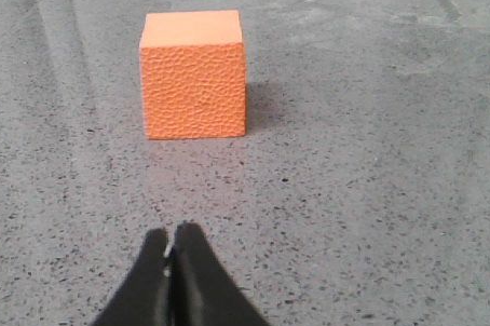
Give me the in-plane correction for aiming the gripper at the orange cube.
right 0.6 centimetres; up 0.5 centimetres
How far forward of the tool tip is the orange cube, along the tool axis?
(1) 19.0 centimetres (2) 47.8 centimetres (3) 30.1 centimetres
1
